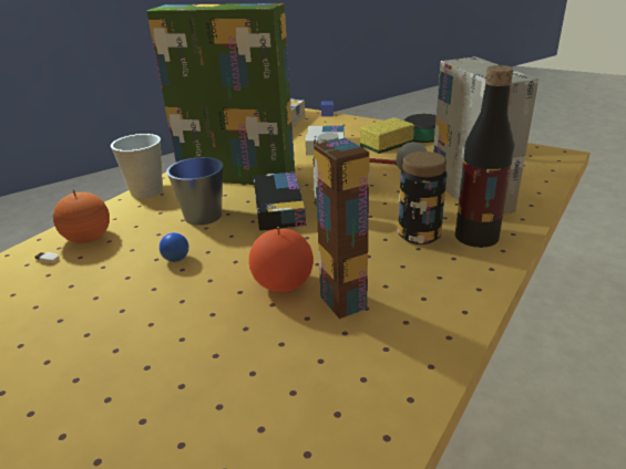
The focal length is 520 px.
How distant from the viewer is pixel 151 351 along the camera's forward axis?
563 mm

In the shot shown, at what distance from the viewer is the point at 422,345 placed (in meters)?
0.553

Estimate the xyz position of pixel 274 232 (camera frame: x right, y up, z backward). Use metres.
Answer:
(-0.046, 0.002, -0.627)

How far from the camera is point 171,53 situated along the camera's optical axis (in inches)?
32.71

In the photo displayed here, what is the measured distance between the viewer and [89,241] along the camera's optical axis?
0.758 metres

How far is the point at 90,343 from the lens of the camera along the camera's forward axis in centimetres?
57.8

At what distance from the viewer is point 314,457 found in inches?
17.39

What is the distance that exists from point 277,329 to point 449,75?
0.468 meters

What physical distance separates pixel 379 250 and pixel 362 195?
0.201 metres

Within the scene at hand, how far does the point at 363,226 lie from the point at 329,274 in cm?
7.4

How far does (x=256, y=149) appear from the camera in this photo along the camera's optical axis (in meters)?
0.882

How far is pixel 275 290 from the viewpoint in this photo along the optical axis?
2.047 feet

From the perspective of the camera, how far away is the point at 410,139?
1.049 metres

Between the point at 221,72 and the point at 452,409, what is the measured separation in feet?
1.993

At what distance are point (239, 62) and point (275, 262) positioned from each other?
37.2 centimetres

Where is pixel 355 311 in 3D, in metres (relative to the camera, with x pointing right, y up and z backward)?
(0.048, -0.088, -0.601)

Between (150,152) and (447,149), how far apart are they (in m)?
0.477

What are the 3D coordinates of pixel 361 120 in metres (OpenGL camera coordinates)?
(0.111, 0.260, -1.194)

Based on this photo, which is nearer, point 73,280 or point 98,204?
point 73,280
